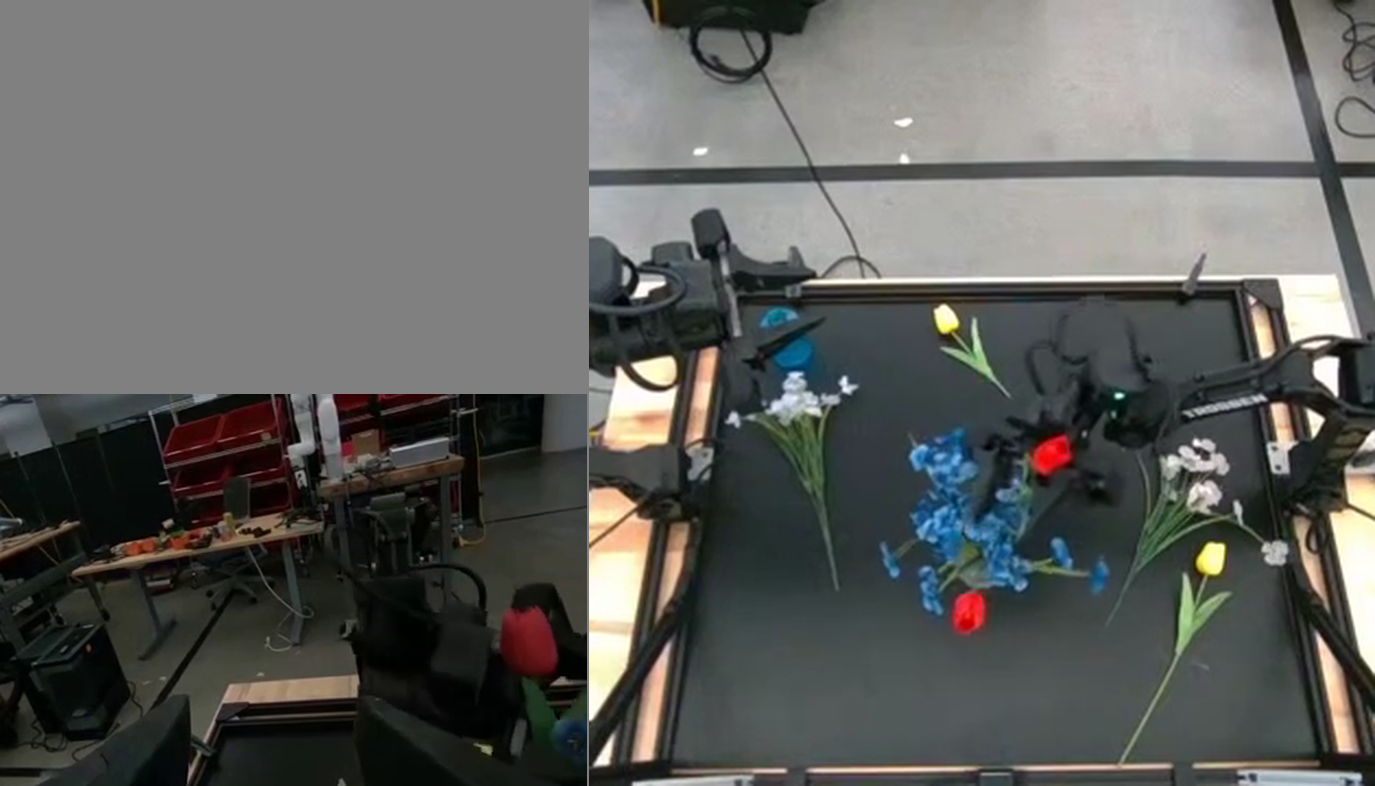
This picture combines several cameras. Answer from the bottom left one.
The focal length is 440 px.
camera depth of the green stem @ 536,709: 327mm
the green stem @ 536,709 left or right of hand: right
